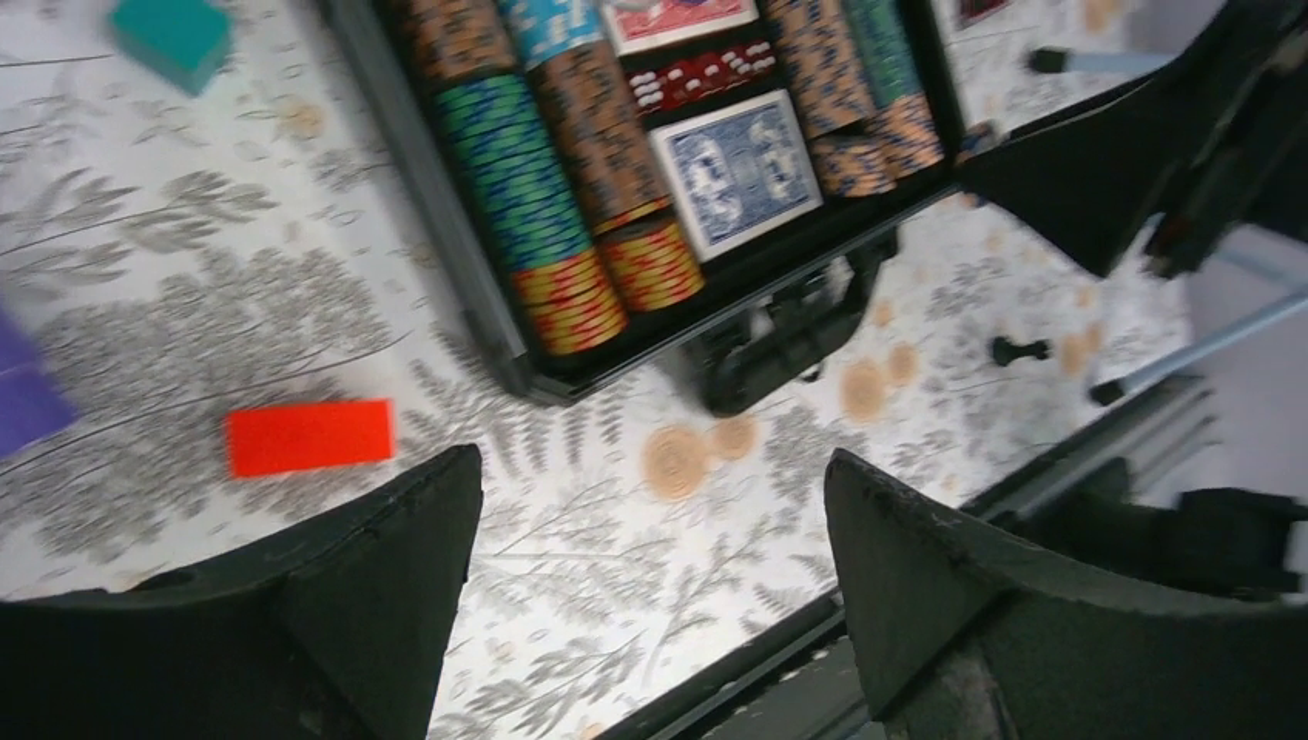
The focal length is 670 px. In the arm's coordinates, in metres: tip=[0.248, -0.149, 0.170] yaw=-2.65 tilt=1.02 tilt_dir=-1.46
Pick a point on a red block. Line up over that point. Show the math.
Red block: pixel (315, 435)
Where the gripper would land: (456, 433)
Error right in the picture ≈ -0.056 m
Error up in the picture ≈ 0.001 m
Picture right, in the arm's axes = (cos(yaw), sin(yaw)) = (cos(-2.65), sin(-2.65)) = (-0.882, -0.472)
Picture up, in the arm's axes = (-sin(yaw), cos(yaw)) = (0.472, -0.882)
Move = error right × picture right + error up × picture up = -0.056 × (-0.882, -0.472) + 0.001 × (0.472, -0.882) = (0.050, 0.026) m
Target = tip + move = (0.248, -0.149) + (0.050, 0.026) = (0.298, -0.123) m
Length of the move = √(0.050² + 0.026²) = 0.056 m
Lined up before moving (within 0.02 m)? 0.056 ≥ 0.02, so no
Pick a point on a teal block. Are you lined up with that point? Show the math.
Teal block: pixel (175, 31)
Where the gripper would land: (456, 433)
Error right in the picture ≈ -0.101 m
Error up in the picture ≈ 0.133 m
Picture right, in the arm's axes = (cos(yaw), sin(yaw)) = (cos(-2.65), sin(-2.65)) = (-0.882, -0.472)
Picture up, in the arm's axes = (-sin(yaw), cos(yaw)) = (0.472, -0.882)
Move = error right × picture right + error up × picture up = -0.101 × (-0.882, -0.472) + 0.133 × (0.472, -0.882) = (0.152, -0.070) m
Target = tip + move = (0.248, -0.149) + (0.152, -0.070) = (0.400, -0.219) m
Length of the move = √(0.152² + (-0.070)²) = 0.167 m
Lined up (within 0.02 m)? 0.167 ≥ 0.02, so no
